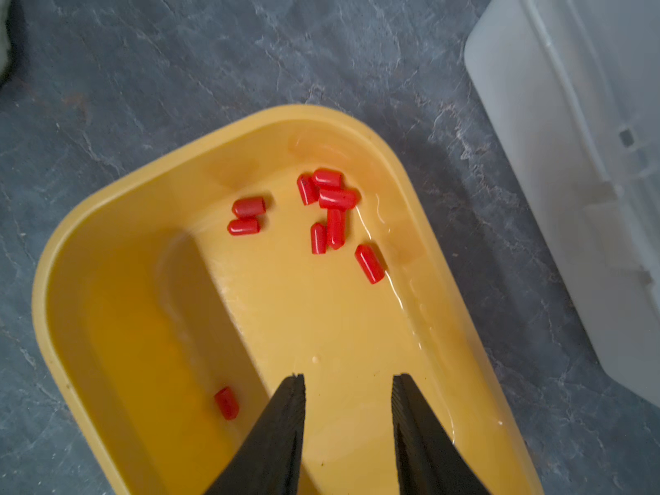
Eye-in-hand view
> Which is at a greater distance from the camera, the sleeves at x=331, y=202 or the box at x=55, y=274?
sleeves
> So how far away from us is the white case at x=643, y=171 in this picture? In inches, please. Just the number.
4.1
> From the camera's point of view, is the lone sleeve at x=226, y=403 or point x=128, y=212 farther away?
lone sleeve at x=226, y=403
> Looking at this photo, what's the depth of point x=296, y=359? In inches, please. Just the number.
7.3
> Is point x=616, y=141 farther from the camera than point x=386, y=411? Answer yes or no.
No.
